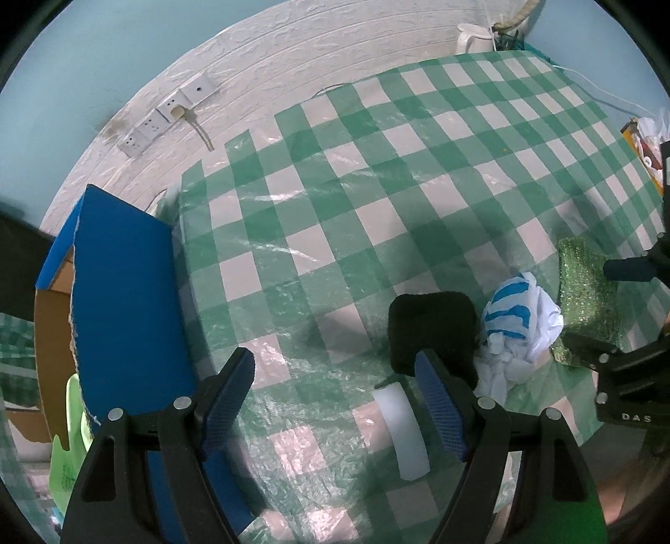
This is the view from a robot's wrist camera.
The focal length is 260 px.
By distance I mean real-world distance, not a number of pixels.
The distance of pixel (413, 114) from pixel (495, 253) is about 16 cm.
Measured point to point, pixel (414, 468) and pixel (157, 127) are 88 cm apart.
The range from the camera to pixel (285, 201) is 21 cm.
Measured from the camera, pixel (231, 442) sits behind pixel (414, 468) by 4 cm.
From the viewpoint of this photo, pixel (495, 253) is 17 cm away.
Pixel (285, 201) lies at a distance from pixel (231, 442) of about 20 cm.
